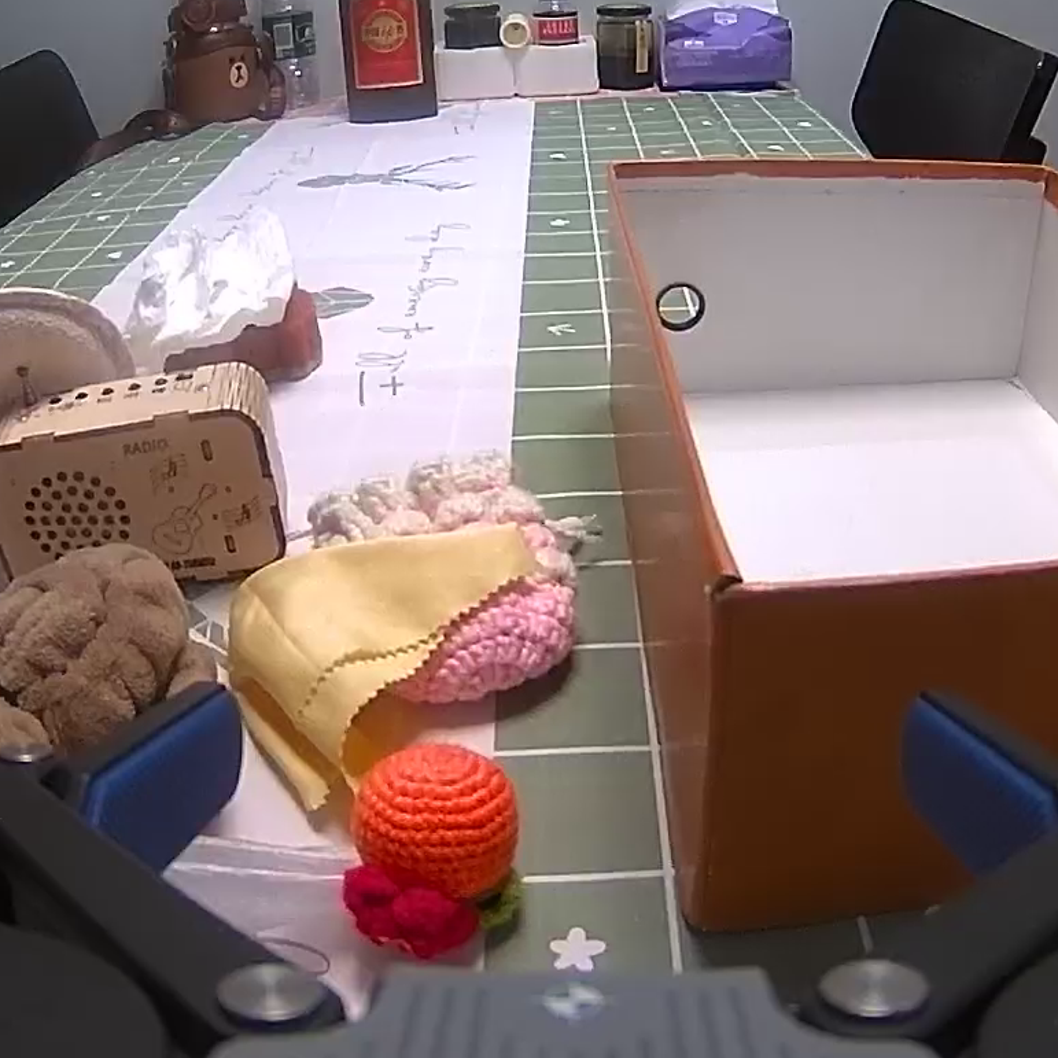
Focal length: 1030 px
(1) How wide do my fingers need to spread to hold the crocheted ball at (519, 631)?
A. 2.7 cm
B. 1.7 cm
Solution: A.
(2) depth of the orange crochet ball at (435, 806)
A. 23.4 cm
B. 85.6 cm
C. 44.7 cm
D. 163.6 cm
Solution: A.
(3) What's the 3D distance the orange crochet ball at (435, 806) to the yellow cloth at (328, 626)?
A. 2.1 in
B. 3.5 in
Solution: B.
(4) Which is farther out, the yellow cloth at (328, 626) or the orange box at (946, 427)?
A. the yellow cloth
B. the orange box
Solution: B.
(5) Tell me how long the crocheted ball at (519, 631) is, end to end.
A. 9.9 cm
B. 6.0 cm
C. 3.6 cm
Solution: B.
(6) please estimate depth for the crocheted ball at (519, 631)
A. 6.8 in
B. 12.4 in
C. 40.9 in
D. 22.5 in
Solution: B.
